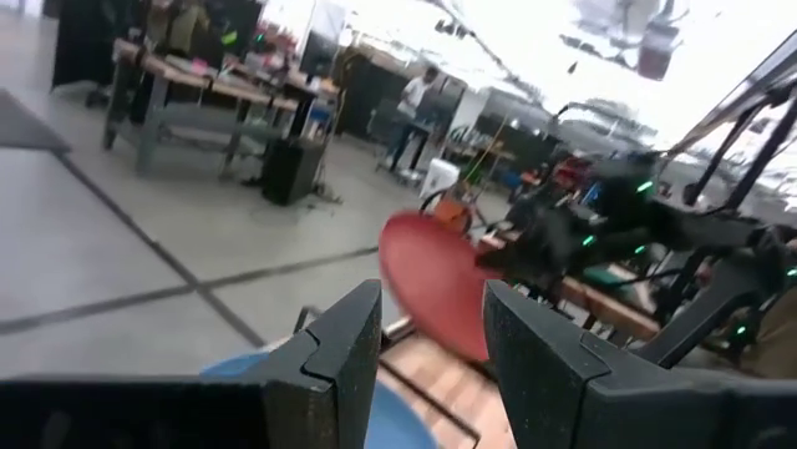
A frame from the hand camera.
To be level with the blue plate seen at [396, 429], the gripper must still advance 143 millimeters.
Along its own axes, the gripper should go toward the blue plate by 14 millimeters to the left and 198 millimeters down.
